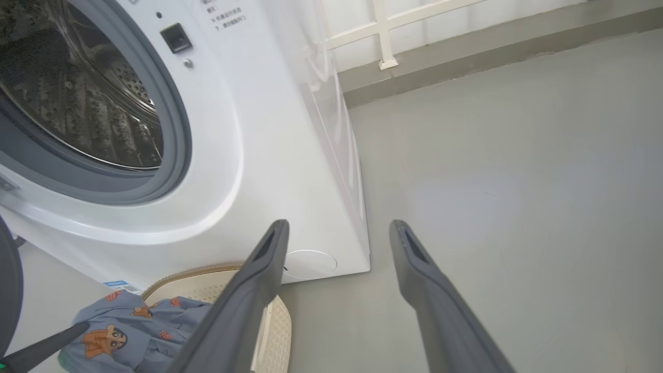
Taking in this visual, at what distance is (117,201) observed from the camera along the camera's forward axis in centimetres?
37.6

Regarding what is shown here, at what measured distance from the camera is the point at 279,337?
0.388 metres

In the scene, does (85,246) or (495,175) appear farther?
(495,175)

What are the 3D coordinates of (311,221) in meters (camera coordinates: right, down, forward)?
(-0.033, 0.053, 0.381)

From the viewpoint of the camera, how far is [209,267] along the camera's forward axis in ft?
1.505

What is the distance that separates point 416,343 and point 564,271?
0.257 m

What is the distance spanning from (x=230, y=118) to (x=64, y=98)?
53.2 centimetres

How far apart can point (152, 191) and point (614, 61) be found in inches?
48.35

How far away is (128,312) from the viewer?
0.323 meters

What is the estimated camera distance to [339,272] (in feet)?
1.577

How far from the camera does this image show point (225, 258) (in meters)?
0.447

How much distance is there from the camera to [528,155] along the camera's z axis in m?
0.570

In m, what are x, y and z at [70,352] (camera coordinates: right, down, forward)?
(-0.293, 0.183, 0.259)

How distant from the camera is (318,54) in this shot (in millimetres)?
391

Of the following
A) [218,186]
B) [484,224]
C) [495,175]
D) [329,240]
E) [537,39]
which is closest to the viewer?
[218,186]

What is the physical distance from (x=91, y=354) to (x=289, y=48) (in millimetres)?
397

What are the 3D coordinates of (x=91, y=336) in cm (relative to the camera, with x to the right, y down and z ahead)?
(-28.1, 17.4, 27.6)

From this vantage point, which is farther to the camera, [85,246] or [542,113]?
[542,113]

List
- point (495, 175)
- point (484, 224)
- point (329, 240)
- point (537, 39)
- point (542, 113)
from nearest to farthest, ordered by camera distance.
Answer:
point (329, 240) → point (484, 224) → point (495, 175) → point (542, 113) → point (537, 39)

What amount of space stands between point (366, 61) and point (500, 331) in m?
1.009

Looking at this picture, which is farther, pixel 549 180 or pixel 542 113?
pixel 542 113

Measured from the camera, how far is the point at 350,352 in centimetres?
40.4

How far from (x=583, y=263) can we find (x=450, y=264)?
0.195 metres
